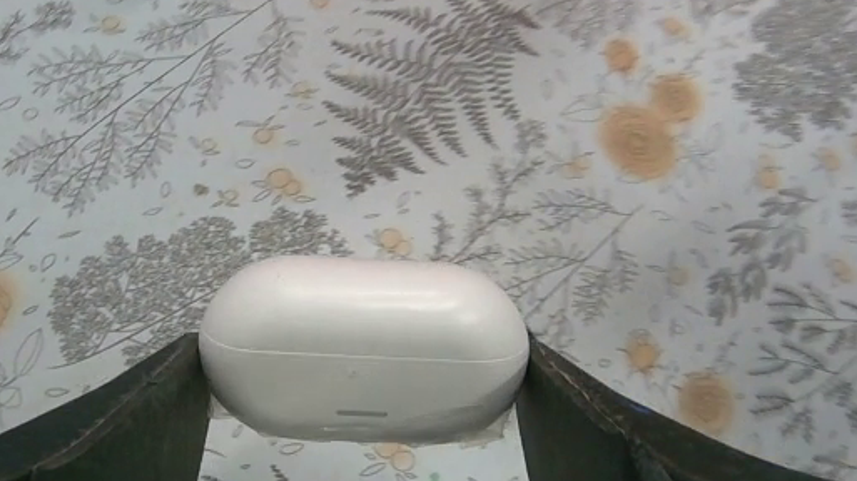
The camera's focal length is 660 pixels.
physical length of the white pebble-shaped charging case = 6.5 cm
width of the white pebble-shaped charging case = 3.6 cm
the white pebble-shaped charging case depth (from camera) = 12.4 cm
